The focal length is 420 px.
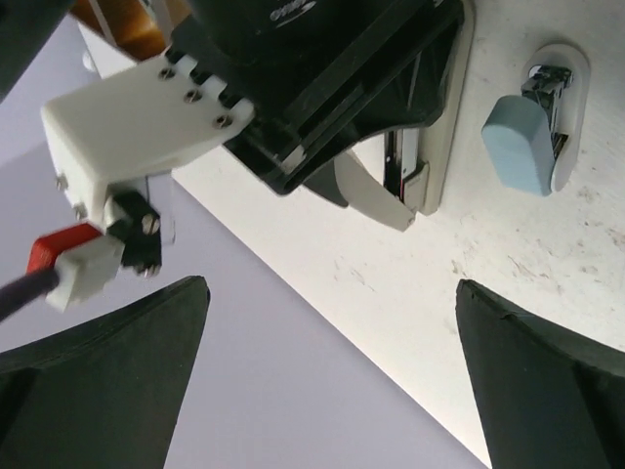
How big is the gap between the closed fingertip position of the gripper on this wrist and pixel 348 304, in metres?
0.422

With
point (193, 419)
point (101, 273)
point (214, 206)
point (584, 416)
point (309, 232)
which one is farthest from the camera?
point (214, 206)

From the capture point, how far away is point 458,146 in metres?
0.253

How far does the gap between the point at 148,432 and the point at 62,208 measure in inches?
28.00

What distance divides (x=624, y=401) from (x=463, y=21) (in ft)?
0.555

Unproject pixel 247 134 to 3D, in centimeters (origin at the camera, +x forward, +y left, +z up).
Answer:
(14.4, 2.1, 3.3)

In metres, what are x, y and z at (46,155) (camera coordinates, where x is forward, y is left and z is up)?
(0.761, 0.456, 0.135)

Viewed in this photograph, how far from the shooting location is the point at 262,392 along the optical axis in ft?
2.018

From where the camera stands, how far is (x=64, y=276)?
11.8 cm

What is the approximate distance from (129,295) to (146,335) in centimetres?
60.4

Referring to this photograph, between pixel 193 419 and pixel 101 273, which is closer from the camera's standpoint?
pixel 101 273

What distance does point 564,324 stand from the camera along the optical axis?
284 mm

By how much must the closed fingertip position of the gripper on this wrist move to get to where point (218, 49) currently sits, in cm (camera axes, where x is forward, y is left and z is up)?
(0.0, 3.9, 8.3)

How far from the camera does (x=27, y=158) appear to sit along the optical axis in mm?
754

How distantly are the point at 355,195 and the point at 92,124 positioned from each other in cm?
13.0

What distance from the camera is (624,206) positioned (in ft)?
0.653

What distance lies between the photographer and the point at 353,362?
2.134 ft

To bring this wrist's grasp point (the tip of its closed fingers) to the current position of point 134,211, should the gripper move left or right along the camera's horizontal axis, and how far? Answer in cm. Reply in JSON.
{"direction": "left", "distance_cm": 6.3}

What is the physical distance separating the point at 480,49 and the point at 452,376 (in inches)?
15.05

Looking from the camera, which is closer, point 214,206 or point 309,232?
point 309,232

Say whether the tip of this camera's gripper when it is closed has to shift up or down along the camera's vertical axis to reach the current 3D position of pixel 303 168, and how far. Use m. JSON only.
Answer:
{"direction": "up", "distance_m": 0.043}

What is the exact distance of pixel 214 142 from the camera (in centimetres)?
14.1

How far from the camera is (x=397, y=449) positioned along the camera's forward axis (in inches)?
23.45

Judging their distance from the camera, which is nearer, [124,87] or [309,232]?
[124,87]

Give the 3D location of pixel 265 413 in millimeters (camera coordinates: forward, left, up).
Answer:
(601, 66, -254)

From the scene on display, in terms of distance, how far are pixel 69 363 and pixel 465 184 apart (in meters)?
0.246

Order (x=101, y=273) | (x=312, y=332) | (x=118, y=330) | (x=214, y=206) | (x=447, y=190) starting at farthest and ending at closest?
1. (x=214, y=206)
2. (x=312, y=332)
3. (x=447, y=190)
4. (x=101, y=273)
5. (x=118, y=330)
